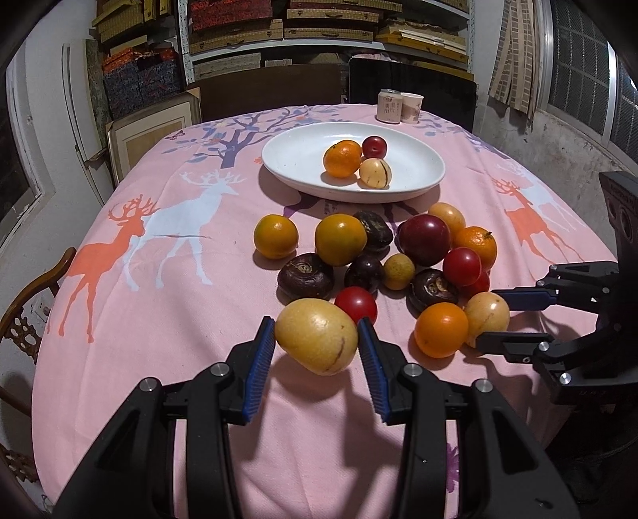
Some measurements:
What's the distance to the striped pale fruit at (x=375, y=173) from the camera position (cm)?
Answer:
About 26.5 cm.
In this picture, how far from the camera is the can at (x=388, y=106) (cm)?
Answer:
About 51.3 cm.
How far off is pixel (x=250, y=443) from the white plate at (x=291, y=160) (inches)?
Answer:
About 13.5 in.
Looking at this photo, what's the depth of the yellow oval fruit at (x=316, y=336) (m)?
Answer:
About 0.105 m.
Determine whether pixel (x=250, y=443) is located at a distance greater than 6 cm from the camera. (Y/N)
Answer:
Y.
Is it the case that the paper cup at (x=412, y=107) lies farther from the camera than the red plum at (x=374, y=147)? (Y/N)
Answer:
Y.
